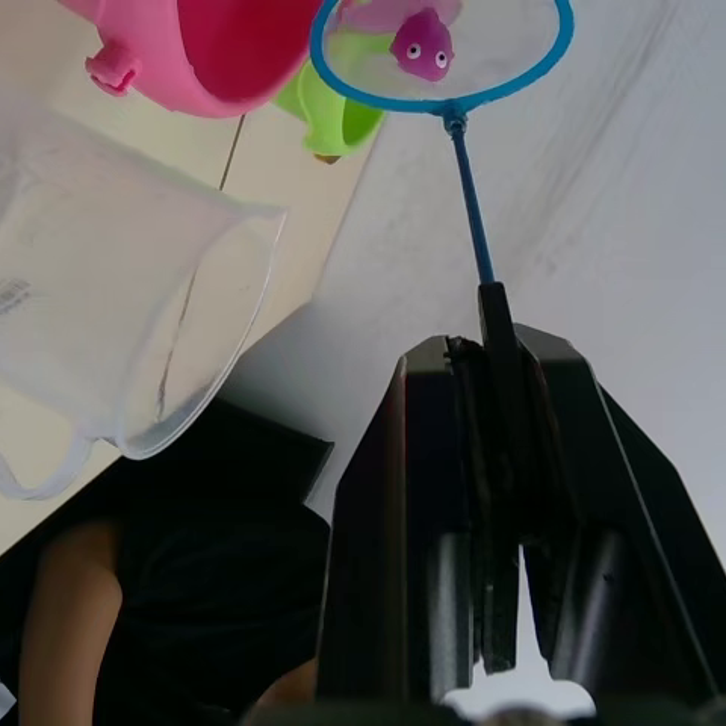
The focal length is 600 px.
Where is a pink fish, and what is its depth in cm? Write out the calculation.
Location: (422, 46)
Edges: (399, 67), (448, 30)
Apparent size = sqrt((448 - 399)^2 + (67 - 30)^2) = 61 px
Physical size: about 1.8 cm
Depth = focal length * physical size / apparent size = 600 * 1.8 / 61 = 17.7 cm
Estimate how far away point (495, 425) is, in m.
0.072
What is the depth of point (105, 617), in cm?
74.6
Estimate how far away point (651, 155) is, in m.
0.714
